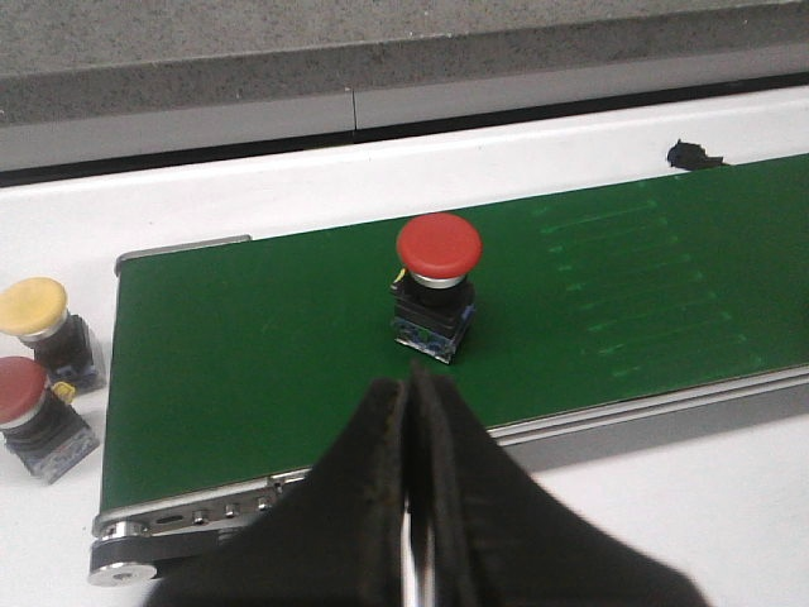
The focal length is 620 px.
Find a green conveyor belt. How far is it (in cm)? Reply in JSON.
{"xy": [622, 291], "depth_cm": 35.2}
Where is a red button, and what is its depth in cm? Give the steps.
Position in the image: (439, 245)
Edge pixels: (397, 245), (482, 245)
Size in the image = 482 - 397 = 85 px
Actual size ≈ 3.8 cm
Depth = focal length × actual size / size in the image = 620 × 3.8 / 85 = 27.7 cm
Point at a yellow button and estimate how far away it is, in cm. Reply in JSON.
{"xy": [34, 302], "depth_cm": 33.9}
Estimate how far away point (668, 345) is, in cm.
33.1
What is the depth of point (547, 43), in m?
0.489
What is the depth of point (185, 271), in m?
0.359
